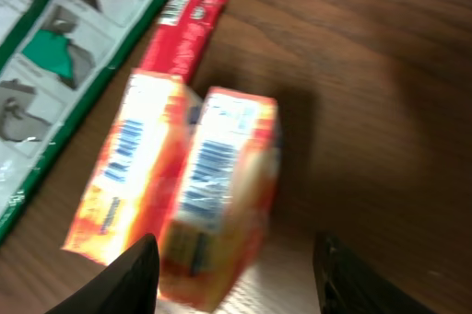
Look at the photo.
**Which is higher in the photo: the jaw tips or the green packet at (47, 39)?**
In the photo, the green packet at (47, 39) appears higher than the jaw tips.

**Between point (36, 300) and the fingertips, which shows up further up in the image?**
In the image, the fingertips appear further up.

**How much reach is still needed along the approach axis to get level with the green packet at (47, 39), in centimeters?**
The fingertips would draw even with the green packet at (47, 39) after a forward move of 12.1 cm.

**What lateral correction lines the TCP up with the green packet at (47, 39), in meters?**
Compared with the fingertips, the green packet at (47, 39) sits off to the side by 0.113 m to the left.

